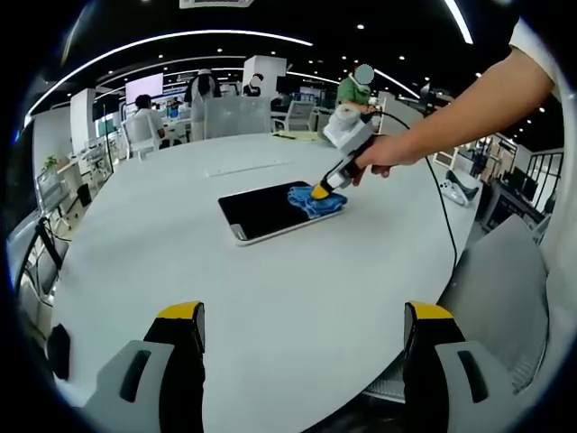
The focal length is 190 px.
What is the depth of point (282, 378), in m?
0.147
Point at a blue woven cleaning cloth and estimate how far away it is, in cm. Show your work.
Pixel: (299, 194)
Opposite edges: (288, 196), (337, 210)
Apparent size = √((337 - 288)² + (210 - 196)²) = 51 px
Actual size ≈ 11.3 cm
Depth = focal length · actual size / apparent size = 190 · 11.3 / 51 = 42.1 cm
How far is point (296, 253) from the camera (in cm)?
30.5
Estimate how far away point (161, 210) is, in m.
0.368
